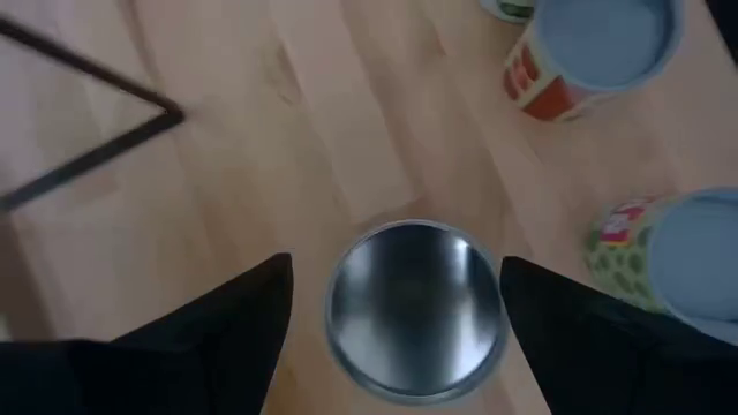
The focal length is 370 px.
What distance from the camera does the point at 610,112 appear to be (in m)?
0.22

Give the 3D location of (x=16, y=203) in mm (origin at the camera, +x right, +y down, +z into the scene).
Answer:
(-242, -5, 252)

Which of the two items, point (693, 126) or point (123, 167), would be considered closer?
point (693, 126)

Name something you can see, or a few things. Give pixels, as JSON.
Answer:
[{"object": "silver-topped can", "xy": [415, 311]}]

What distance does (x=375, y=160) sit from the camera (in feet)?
0.76

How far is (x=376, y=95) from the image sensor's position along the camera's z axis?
9.19 inches

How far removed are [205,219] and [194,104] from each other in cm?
7.6

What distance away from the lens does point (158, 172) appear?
0.802ft

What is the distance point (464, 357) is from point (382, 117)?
0.493ft

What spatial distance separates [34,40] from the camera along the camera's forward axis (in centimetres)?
15.2

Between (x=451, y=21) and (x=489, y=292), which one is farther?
(x=451, y=21)

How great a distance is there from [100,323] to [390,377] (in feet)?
0.70

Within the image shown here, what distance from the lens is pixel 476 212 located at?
225 mm

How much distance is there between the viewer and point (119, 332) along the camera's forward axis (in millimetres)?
242

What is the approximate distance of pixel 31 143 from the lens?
0.25m

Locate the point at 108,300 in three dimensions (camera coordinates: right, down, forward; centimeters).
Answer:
(-17.3, 5.9, 24.4)

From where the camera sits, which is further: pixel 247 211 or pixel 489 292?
pixel 247 211

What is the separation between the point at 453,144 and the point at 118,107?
8.79 inches
